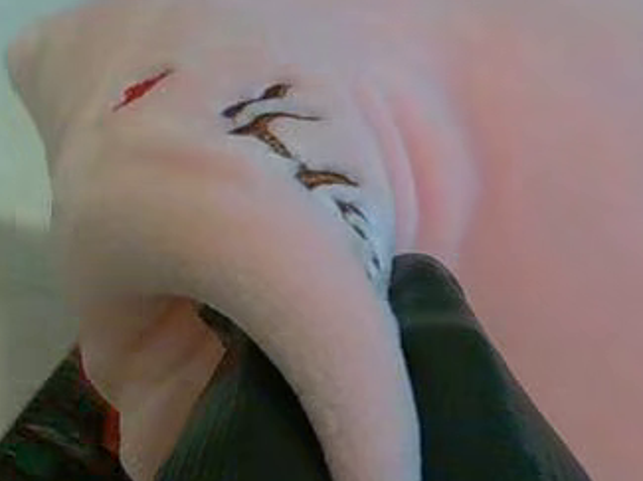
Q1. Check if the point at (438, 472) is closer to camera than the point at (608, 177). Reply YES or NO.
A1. YES

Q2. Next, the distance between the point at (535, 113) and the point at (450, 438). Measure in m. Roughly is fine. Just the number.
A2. 0.08

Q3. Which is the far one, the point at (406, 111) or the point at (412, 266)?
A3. point at (406, 111)

